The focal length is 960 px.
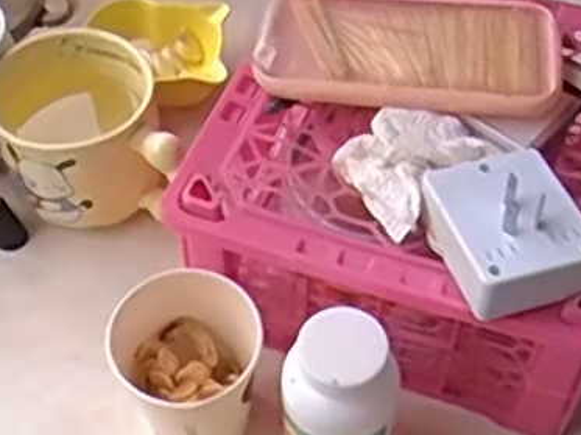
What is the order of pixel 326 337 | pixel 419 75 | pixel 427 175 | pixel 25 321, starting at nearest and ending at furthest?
1. pixel 326 337
2. pixel 427 175
3. pixel 419 75
4. pixel 25 321

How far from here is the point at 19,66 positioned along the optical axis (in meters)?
0.581

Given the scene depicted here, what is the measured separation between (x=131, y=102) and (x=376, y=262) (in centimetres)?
20.8

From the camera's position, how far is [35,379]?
1.738ft

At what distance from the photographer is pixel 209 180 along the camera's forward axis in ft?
1.531

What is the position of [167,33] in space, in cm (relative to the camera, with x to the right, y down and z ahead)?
(-8.5, -12.7, 67.1)

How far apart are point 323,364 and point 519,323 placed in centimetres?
9.3

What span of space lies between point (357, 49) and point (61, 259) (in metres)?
0.215

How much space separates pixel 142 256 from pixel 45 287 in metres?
0.059

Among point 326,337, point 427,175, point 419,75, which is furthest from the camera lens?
point 419,75

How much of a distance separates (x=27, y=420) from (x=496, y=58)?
31.2 cm

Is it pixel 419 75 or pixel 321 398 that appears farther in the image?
pixel 419 75

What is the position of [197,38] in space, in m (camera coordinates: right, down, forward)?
(-0.064, -0.123, 0.666)

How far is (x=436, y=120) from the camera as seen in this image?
475 mm

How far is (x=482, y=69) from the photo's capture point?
493 millimetres

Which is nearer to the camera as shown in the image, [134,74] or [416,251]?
[416,251]

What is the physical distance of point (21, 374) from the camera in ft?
1.748

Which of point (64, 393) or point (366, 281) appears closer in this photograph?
point (366, 281)

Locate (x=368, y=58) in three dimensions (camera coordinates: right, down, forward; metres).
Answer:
(0.041, -0.083, 0.501)

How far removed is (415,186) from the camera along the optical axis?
0.446 metres

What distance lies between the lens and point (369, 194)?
18.04 inches

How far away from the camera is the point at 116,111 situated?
579 millimetres

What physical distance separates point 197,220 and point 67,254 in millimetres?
146
